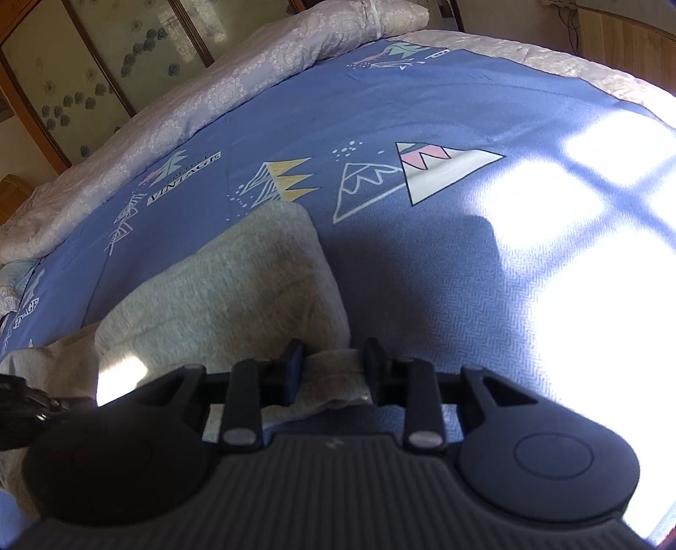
Input: What distance separates the pale quilt located at (211, 97) from the camera?
A) 65 millimeters
B) 622 millimeters
C) 138 millimeters
D) 293 millimeters
Output: B
Input: What distance separates the pants located at (237, 288) from the camera?
A) 150 millimeters
B) 89 millimeters
Output: A
Input: What distance separates the blue bedspread located at (423, 262) from the camera?
A) 189 millimeters
B) 90 millimeters
C) 43 millimeters
D) 21 millimeters
Output: A
Input: What distance separates the point at (282, 427) from the camera?
A) 219 millimeters
B) 136 millimeters
Output: B
